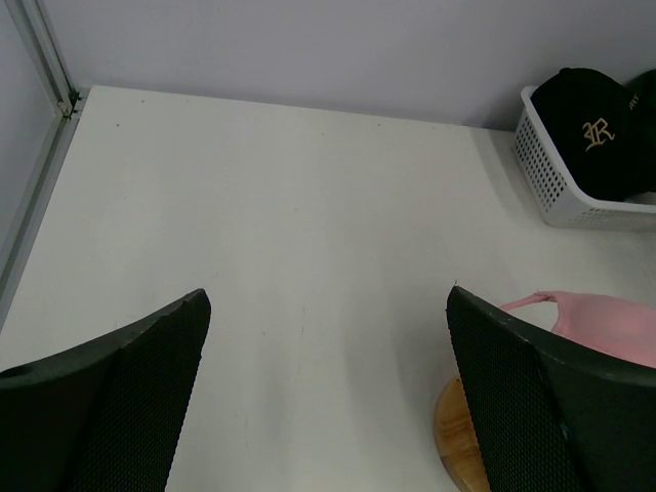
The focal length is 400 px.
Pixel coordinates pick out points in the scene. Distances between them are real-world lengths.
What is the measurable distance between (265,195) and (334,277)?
15.3 cm

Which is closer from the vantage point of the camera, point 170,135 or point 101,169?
point 101,169

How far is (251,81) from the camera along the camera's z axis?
0.632m

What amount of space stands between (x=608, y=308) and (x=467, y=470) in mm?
226

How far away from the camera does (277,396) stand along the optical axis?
16.61 inches

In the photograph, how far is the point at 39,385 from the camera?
0.064 m

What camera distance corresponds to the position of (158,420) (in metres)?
0.104

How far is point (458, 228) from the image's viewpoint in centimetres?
60.5

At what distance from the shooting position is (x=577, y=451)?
0.233 ft

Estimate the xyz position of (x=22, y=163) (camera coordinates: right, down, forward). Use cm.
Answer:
(-40.5, -11.2, 51.8)

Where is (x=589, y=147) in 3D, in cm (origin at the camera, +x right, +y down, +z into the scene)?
(39.6, -15.7, 60.8)

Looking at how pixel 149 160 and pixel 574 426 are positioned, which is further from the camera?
pixel 149 160

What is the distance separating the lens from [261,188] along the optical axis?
564 millimetres

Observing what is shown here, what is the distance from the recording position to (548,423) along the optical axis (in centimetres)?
8.0

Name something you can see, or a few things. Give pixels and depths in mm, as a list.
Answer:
- wooden stand (451, 431): 427 mm
- pink cap (605, 323): 288 mm

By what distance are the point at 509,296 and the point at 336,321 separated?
0.256m

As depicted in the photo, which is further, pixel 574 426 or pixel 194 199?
pixel 194 199

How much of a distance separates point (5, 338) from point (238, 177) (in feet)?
1.046
